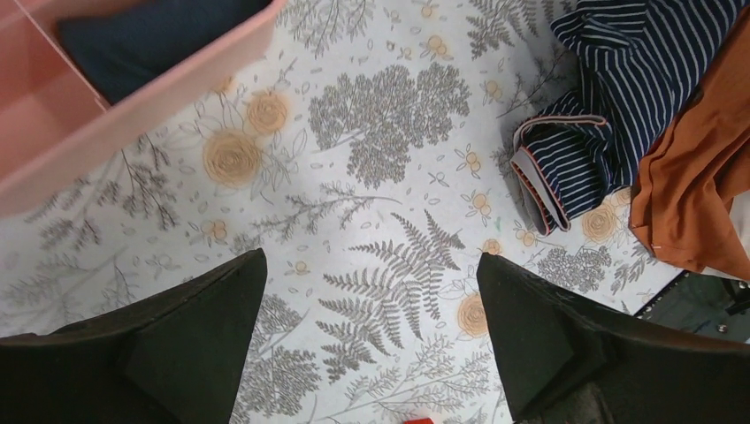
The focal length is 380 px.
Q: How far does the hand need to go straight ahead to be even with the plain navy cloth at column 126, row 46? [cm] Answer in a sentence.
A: Along the tool axis, the plain navy cloth at column 126, row 46 sits beyond the tool tip by 10.9 cm.
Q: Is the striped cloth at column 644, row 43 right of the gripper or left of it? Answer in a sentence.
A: From the hand's current position, the striped cloth at column 644, row 43 is to the right.
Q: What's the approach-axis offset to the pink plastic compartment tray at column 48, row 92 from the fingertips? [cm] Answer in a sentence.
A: In the pointing direction, the distance still to close between the jaws and the pink plastic compartment tray at column 48, row 92 is 12.9 cm.
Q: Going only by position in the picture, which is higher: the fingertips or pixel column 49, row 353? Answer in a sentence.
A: In the picture, the fingertips appear higher than pixel column 49, row 353.
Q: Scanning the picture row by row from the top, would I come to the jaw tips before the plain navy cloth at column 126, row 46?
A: No.
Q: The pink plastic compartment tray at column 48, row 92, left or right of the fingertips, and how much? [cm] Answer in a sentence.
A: The lateral offset of the pink plastic compartment tray at column 48, row 92 from the gripper fingertips is 20.4 cm left.
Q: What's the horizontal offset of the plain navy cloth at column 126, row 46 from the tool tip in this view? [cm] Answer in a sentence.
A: The side offset from the fingertips to the plain navy cloth at column 126, row 46 works out to 12.6 cm left.
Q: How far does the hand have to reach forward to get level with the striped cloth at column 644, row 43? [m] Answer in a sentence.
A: Ignoring sideways offset, the striped cloth at column 644, row 43 is ahead of the fingertips along the approach axis by 0.196 m.
